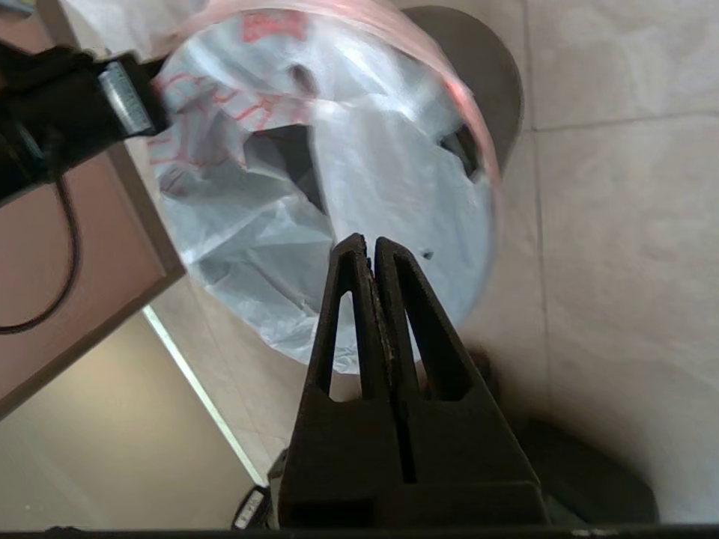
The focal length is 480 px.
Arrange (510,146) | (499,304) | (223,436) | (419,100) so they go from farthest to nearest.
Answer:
1. (223,436)
2. (499,304)
3. (510,146)
4. (419,100)

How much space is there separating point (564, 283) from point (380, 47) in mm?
436

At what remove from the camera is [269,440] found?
1.038 metres

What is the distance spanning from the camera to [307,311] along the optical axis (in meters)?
0.394

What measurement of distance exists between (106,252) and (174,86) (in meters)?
0.530

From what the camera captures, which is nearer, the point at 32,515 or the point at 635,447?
the point at 635,447

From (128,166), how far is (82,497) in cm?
83.6

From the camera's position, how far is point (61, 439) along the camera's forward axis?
3.443 ft

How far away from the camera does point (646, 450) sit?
0.638 m

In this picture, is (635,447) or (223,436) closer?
(635,447)

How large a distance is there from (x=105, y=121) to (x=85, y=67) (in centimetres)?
3.2

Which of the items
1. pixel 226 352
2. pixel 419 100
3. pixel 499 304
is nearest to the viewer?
pixel 419 100

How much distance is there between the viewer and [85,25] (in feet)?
2.146

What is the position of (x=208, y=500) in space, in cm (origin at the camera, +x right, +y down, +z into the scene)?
(-43.0, 65.9, 133.9)

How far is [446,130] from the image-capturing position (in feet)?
0.762

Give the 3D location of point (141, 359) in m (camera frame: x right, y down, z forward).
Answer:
(-0.512, 0.212, 1.100)

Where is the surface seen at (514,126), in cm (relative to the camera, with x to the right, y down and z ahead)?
(15.0, -13.9, 47.6)

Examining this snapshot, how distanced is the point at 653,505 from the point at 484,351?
0.916 ft

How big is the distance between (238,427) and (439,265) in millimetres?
938

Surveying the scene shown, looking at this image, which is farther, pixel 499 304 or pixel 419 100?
pixel 499 304

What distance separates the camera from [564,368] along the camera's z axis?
0.628 m

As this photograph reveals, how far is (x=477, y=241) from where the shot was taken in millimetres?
257

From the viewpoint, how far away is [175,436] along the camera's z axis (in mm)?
1212
